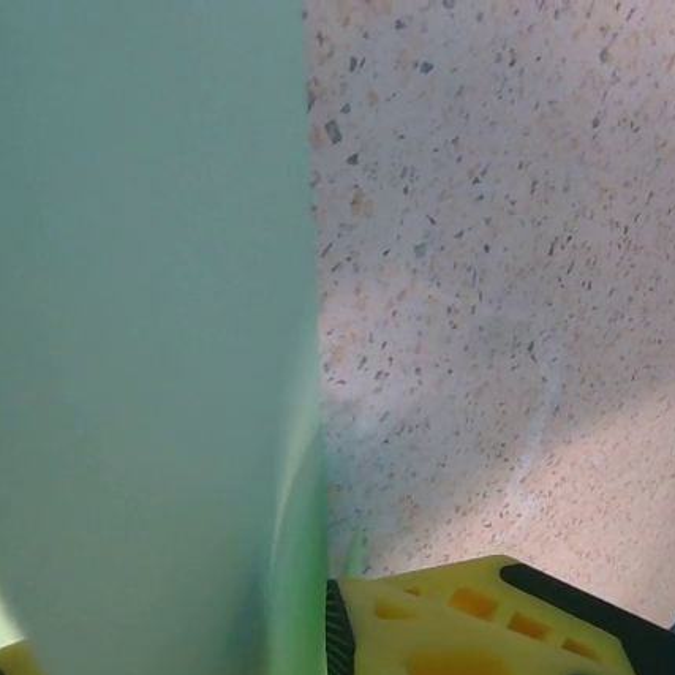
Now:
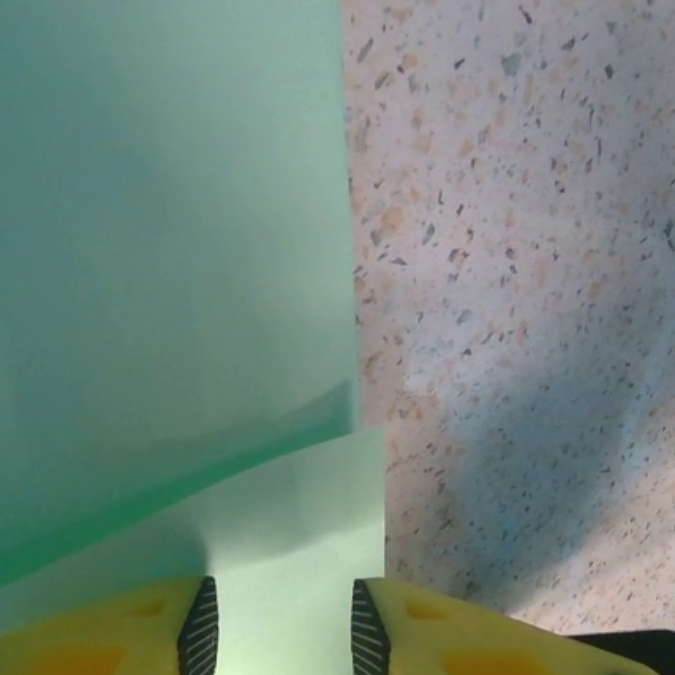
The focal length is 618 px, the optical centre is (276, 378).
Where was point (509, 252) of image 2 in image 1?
[417, 370]
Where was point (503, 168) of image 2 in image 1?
[414, 315]
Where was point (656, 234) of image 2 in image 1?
[522, 351]
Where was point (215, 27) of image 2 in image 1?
[235, 245]
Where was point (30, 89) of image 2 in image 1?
[121, 290]
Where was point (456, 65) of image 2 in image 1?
[384, 253]
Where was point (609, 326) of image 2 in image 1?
[489, 417]
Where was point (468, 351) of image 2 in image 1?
[386, 441]
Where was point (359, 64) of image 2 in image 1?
[322, 258]
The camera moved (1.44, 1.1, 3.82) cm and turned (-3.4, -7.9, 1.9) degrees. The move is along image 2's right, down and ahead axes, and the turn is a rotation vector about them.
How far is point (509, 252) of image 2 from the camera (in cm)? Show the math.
Same point in image 1: (417, 370)
Lens distortion: small
Without the rotation = (417, 370) rotated by (3.4, 7.9, -1.9) degrees = (510, 326)
Disparity in y = 326 − 252 = 74 px
Pixels from centre = 326 − 378 = -52 px
Depth = (focal length × move down − pixels from centre × move ahead) ÷ disparity = (618 × 1.1 − (-52) × 3.82) ÷ 74 = (679.8 − (-198.64)) ÷ 74 = 878.44 ÷ 74 = 11.9 cm
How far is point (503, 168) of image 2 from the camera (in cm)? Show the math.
Same point in image 1: (414, 315)
Lens distortion: small
Without the rotation = (414, 315) rotated by (3.4, 7.9, -1.9) degrees = (506, 268)
Disparity in y = 268 − 168 = 100 px
Pixels from centre = 268 − 378 = -110 px
Depth = (focal length × move down − pixels from centre × move ahead) ÷ disparity = (618 × 1.1 − (-110) × 3.82) ÷ 100 = (679.8 − (-420.2)) ÷ 100 = 1100 ÷ 100 = 11.0 cm
